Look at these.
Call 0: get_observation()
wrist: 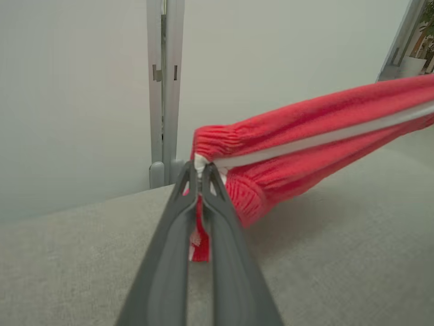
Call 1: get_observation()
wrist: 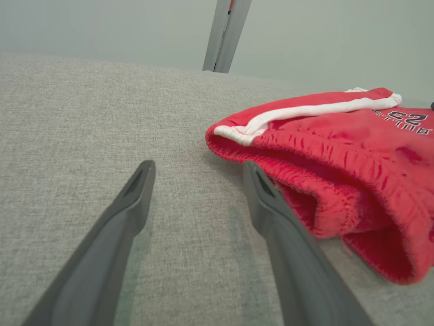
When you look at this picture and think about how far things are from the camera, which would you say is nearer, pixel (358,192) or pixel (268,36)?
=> pixel (358,192)
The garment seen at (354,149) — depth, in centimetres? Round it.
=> 11 centimeters
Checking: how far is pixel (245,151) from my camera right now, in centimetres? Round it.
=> 13 centimeters
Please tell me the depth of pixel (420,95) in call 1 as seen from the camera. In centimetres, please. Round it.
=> 88 centimeters
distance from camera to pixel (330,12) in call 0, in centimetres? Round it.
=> 61 centimeters
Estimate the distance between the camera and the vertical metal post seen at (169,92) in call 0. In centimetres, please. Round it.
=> 51 centimeters
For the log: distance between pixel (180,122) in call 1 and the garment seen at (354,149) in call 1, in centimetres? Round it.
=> 11 centimeters
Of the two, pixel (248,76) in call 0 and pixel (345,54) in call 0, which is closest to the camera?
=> pixel (248,76) in call 0
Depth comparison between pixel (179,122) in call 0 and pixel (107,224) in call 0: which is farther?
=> pixel (179,122) in call 0
